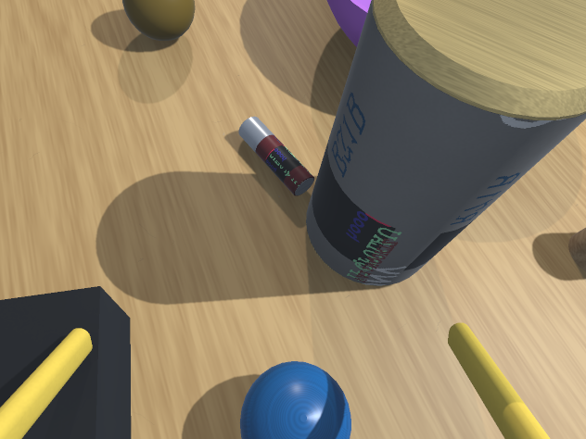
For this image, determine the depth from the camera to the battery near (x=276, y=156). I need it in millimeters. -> 204 mm.
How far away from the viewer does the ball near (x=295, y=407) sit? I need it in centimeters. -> 12.3 cm.
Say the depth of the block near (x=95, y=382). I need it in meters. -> 0.117 m.
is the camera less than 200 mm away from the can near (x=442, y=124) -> Yes.
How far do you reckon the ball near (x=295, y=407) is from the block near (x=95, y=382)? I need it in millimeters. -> 62 mm.
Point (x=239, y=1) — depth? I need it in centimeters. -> 28.6 cm.
